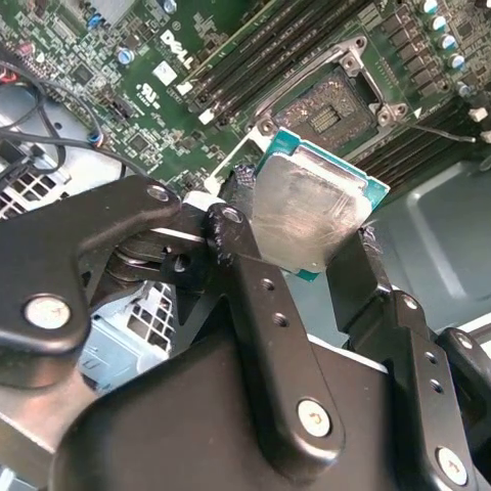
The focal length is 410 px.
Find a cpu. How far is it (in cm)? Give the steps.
Location: (310, 216)
Endpoints: (255, 183), (349, 234)
Span in pixels = √((349 - 255)² + (234 - 183)²) = 107 px
Actual span ≈ 4.0 cm
Depth = focal length × actual span / span in pixels = 410 × 4.0 / 107 = 15.3 cm
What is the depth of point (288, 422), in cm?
5.8
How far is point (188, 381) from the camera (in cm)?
6.5
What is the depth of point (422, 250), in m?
0.28
